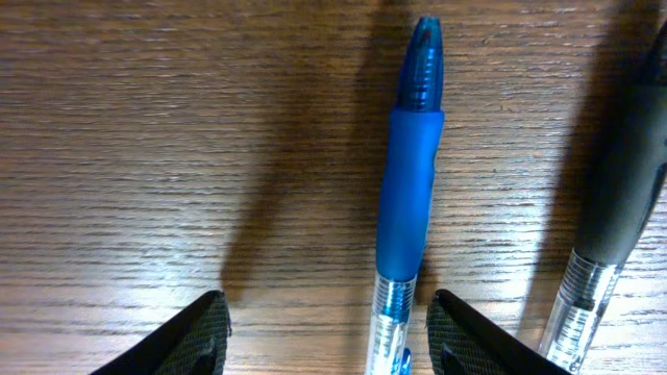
(1) Tell me how to nudge the arm so it's aiming right at the black pen at x=615, y=208. Roughly is fine.
Solution: Translate 63 mm to the right and 35 mm up.
(2) Estimate the left/right move needed to align the gripper with the blue pen at x=410, y=198. Roughly is fine.
Solution: 17 mm to the right, more or less.
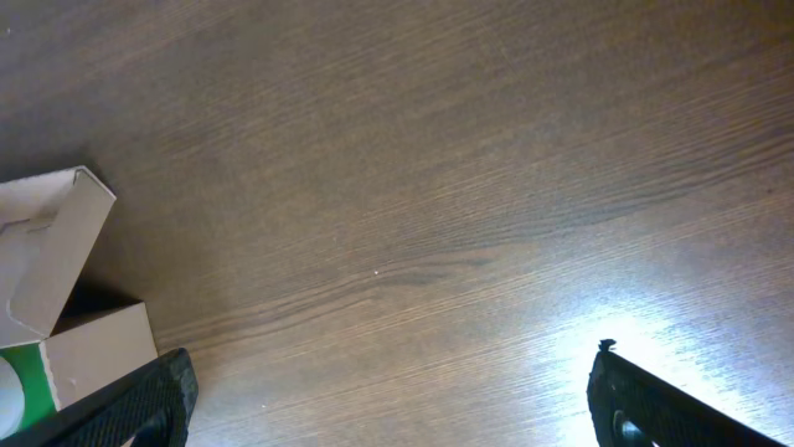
(3) Estimate the left/right move needed to align the gripper with the container at x=56, y=260. Roughly is fine.
Solution: 259 mm to the left, more or less.
